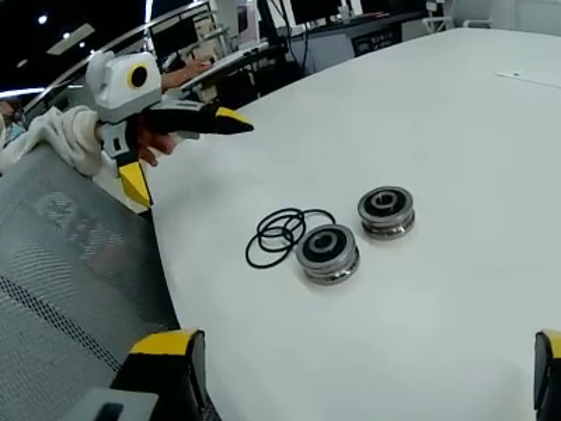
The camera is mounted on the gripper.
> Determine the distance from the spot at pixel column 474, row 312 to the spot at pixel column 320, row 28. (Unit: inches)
I get 104.8 inches.
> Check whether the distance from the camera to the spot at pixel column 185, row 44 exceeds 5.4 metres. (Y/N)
N
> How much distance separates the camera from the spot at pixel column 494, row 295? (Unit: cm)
I'd say 13.2 centimetres.
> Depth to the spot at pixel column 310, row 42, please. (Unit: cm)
It's roughly 223.7 centimetres from the lens.
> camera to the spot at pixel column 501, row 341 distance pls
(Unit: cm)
It's 11.1 centimetres away.
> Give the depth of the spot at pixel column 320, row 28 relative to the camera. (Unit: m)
Approximately 2.233 metres.
